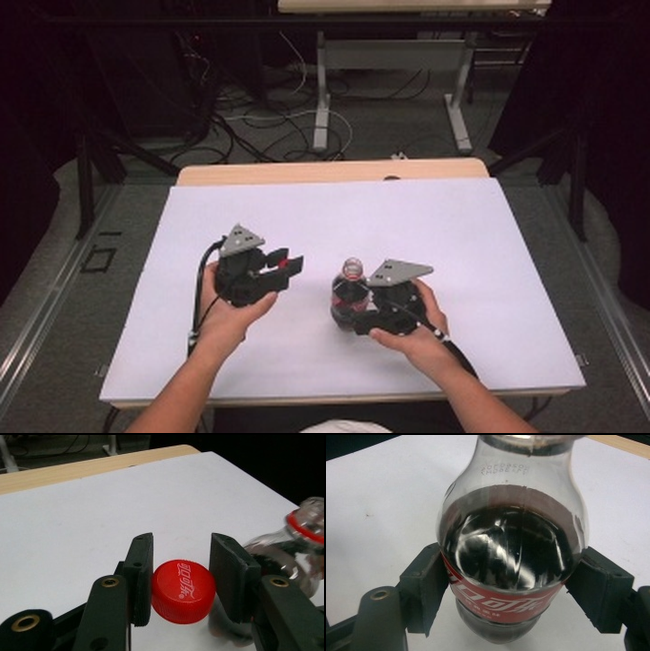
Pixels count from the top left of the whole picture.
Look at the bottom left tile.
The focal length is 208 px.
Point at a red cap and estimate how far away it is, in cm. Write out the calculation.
Location: (183, 590)
Endpoints: (183, 560), (183, 624)
Size in pixels = 624 - 560 = 64 px
Physical size: about 3.0 cm
Distance from the camera = focal length * physical size / size in pixels = 208 * 3.0 / 64 = 9.8 cm
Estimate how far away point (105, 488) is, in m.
0.399
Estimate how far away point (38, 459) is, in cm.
140.2
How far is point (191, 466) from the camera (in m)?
0.520
